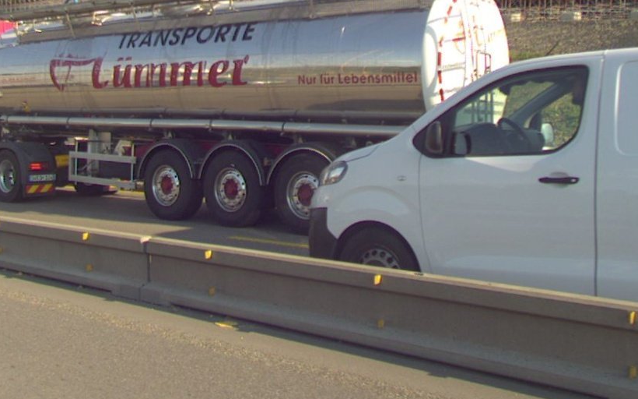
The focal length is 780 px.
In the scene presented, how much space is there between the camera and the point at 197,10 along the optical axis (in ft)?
39.1

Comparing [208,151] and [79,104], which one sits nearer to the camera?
[208,151]

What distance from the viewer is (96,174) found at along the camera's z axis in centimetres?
1345

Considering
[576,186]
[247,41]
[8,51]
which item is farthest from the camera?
[8,51]

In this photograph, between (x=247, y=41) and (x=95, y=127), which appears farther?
(x=95, y=127)

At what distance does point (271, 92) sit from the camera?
33.8 ft

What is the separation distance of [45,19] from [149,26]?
2.85 meters

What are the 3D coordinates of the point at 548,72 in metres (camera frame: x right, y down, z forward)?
(1.44, -0.79, 5.01)

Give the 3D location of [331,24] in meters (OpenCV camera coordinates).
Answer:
(0.15, -2.17, 9.86)

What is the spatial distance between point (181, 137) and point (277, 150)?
2.21 m

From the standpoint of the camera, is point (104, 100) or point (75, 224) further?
point (104, 100)

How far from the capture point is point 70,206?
13.8 meters

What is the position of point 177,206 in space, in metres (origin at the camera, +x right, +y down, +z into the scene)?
(-2.07, 0.11, 11.29)

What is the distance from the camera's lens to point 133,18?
41.9ft

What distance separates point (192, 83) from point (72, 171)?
4385 millimetres

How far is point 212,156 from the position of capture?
459 inches

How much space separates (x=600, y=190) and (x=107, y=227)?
7.56 m

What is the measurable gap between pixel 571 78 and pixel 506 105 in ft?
1.47

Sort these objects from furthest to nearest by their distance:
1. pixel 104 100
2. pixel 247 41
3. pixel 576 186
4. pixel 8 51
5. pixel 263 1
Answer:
pixel 8 51, pixel 104 100, pixel 263 1, pixel 247 41, pixel 576 186

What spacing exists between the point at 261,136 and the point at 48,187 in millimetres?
5186

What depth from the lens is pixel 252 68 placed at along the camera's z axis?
415 inches

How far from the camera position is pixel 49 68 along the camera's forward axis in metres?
13.2

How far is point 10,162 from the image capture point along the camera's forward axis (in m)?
13.9
